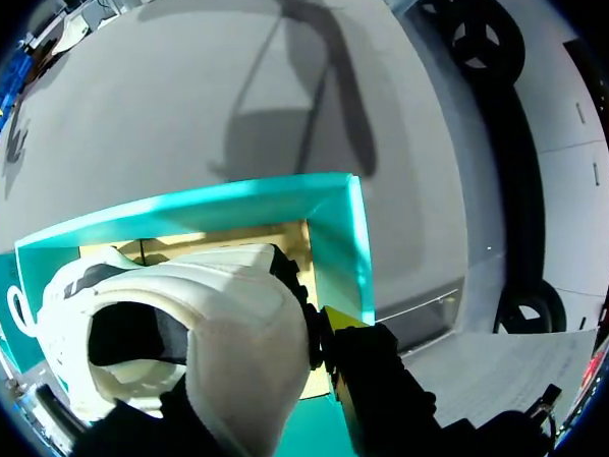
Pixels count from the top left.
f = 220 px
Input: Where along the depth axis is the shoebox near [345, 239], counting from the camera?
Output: Maybe 13.3 centimeters.
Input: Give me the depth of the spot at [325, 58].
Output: It's roughly 26.0 centimeters from the lens.
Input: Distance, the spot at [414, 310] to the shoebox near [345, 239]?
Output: Straight line: 24.2 centimeters.
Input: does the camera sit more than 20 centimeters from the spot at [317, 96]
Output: Yes.
